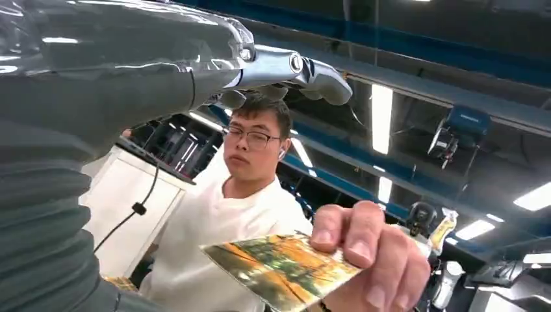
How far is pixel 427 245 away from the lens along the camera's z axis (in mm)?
1780

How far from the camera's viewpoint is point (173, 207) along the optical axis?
67.6cm

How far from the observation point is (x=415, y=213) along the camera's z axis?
200.4cm
